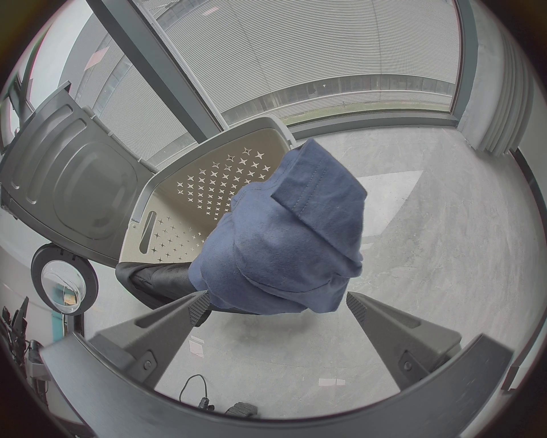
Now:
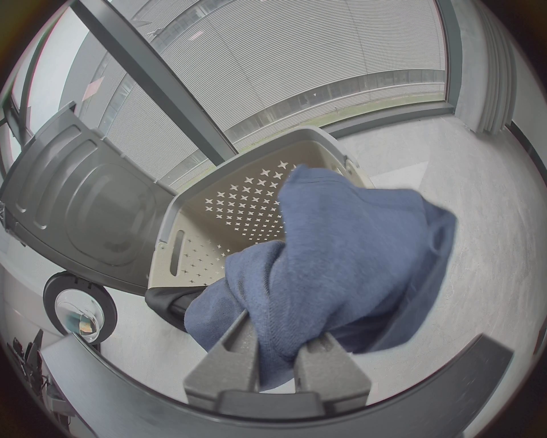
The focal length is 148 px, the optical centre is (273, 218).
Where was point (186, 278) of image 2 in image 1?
[154, 256]
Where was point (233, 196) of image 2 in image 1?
[202, 180]
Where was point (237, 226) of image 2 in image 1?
[208, 210]
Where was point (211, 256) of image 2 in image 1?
[181, 238]
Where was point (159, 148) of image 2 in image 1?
[150, 125]
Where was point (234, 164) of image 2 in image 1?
[201, 149]
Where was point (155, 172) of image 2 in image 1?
[148, 147]
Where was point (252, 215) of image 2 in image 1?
[221, 200]
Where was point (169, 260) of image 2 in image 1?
[140, 239]
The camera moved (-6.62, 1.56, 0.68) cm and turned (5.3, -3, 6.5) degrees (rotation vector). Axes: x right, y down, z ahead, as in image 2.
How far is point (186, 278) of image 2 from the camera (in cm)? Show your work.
Same point in image 1: (154, 256)
Lens distortion: too large to triangulate
Estimated depth ≈ 28.6 cm
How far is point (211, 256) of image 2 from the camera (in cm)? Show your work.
Same point in image 1: (181, 238)
Lens distortion: too large to triangulate
Estimated depth ≈ 38.2 cm
